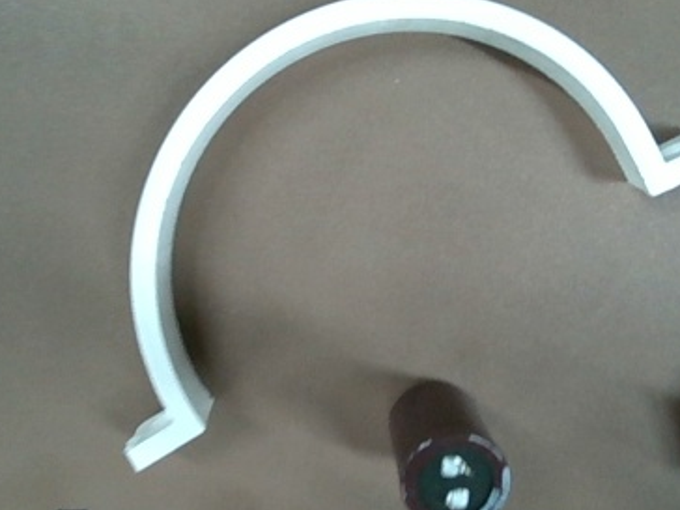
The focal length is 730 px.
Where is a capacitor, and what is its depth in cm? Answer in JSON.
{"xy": [454, 473], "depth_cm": 19.4}
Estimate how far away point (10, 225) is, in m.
0.226
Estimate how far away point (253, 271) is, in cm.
22.9
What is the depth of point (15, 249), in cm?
22.7
